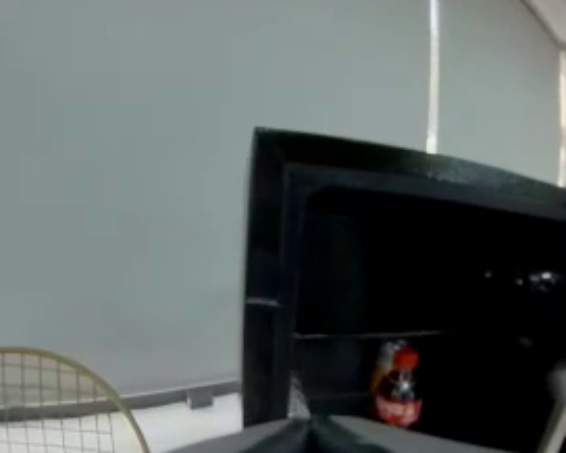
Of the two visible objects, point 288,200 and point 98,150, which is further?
point 98,150

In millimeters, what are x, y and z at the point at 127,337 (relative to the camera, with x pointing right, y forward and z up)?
(-400, 731, -277)

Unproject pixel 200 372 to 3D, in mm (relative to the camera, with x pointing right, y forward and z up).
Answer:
(-238, 823, -413)

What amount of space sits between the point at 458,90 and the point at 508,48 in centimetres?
64.3

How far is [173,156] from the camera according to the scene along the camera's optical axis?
745mm

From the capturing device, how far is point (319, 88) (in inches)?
35.32

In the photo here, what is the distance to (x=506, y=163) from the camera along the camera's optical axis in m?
1.397

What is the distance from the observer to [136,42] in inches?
26.48

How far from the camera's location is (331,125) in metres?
0.929

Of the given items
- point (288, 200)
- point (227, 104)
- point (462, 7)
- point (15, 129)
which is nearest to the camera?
point (288, 200)

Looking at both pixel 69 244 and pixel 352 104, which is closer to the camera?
pixel 69 244

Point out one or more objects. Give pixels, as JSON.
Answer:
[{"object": "fridge", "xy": [306, 219]}]

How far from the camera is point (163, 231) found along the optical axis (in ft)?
2.466

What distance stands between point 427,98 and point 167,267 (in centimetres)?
107.1

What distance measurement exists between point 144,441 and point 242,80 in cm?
83.1

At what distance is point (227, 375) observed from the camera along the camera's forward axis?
0.859 metres

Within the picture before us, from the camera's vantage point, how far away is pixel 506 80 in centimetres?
136.5

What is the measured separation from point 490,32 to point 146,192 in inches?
67.25
